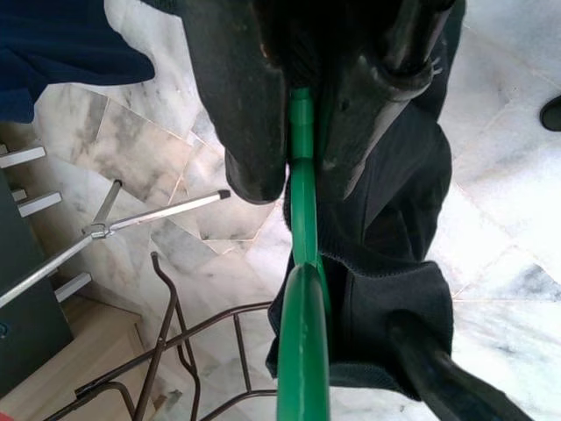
**Question:** What's the range from the camera to the surface at (172, 77) in centimetres? Answer in JSON.
**Answer:** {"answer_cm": 92}

**Question:** Estimate how far the surface at (110, 189) lies from the surface at (214, 107) in the physical scene. (Unit: centimetres) Answer in JSON.
**Answer:** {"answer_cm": 118}

**Question:** From the camera, how far is the surface at (110, 189) in centimetres? Answer in JSON.
**Answer:** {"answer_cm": 111}

**Question:** Seen from the camera, which is farther off, the surface at (3, 60) or the surface at (135, 211)? Answer in JSON.
**Answer:** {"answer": "surface at (135, 211)"}

**Question:** What's the depth to the surface at (244, 249) in centimetres? Answer in JSON.
**Answer:** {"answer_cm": 108}

**Question:** What's the as-the-crow-flies distance from the surface at (3, 60) to the surface at (521, 260) in centimetres? Answer in JSON.
**Answer:** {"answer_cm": 108}

**Question:** Camera-to-surface at (214, 107) range in centimetres? Answer in JSON.
**Answer:** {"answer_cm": 6}

**Question:** How far apart are the surface at (172, 77) and the surface at (244, 249) in real space, point to point in centimetres? Answer in JSON.
**Answer:** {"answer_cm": 53}

